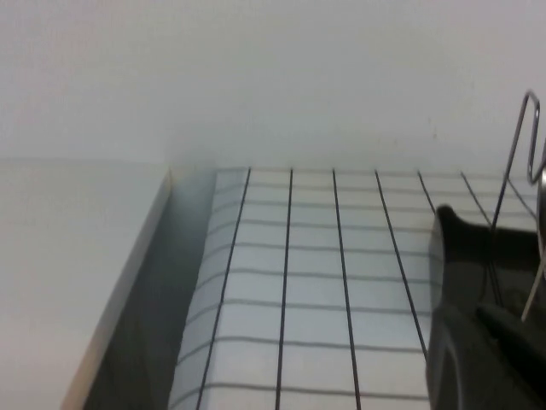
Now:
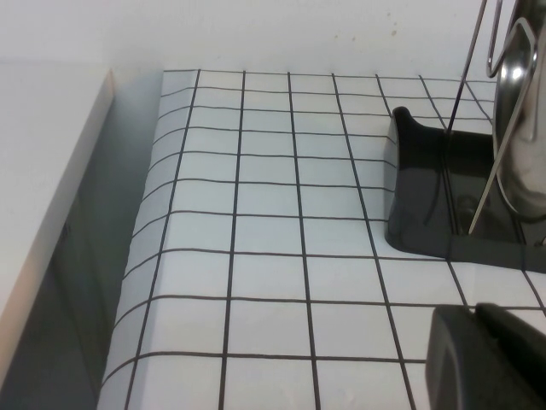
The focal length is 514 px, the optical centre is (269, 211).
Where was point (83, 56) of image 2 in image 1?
[146, 158]
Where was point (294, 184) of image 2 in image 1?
[341, 276]
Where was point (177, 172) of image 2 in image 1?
[229, 264]
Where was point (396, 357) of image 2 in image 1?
out of view
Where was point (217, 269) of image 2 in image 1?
[267, 359]
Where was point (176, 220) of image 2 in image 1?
[227, 310]
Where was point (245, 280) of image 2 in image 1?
[294, 370]
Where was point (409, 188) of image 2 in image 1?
[456, 281]
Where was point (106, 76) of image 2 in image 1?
[166, 175]
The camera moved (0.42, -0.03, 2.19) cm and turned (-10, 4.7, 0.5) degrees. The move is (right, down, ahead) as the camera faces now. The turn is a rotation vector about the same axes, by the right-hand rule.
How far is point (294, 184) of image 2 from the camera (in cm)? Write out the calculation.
Match in image 1: (341, 276)
Lens distortion: small
With the camera's turn undone = (341, 276) rotated by (10, -4.7, -0.5) degrees = (298, 185)
Shift in x = 298 - 294 = 4 px, too small to triangulate
Depth: about 43.0 cm
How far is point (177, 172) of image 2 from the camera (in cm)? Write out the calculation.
Match in image 1: (229, 264)
Lens distortion: small
With the camera's turn undone = (229, 264) rotated by (10, -4.7, -0.5) degrees = (186, 175)
Shift in x = 186 - 177 = 9 px, too small to triangulate
Depth: about 43.4 cm
